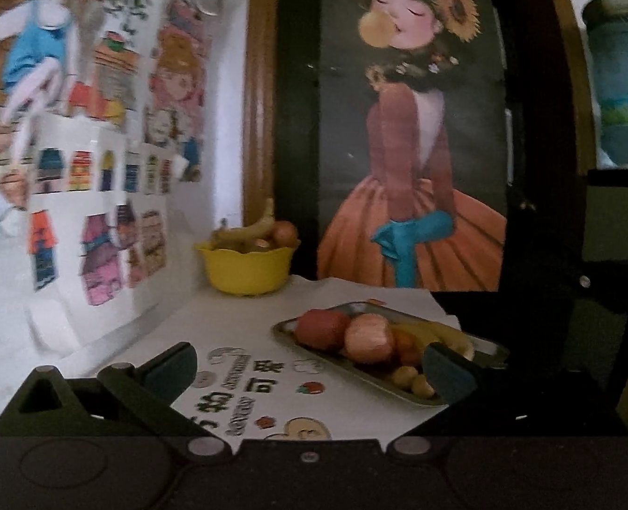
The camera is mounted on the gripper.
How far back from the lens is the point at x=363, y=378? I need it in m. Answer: 0.361 m.
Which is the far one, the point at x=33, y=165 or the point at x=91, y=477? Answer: The point at x=33, y=165.
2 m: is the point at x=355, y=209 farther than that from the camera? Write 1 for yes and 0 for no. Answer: 0
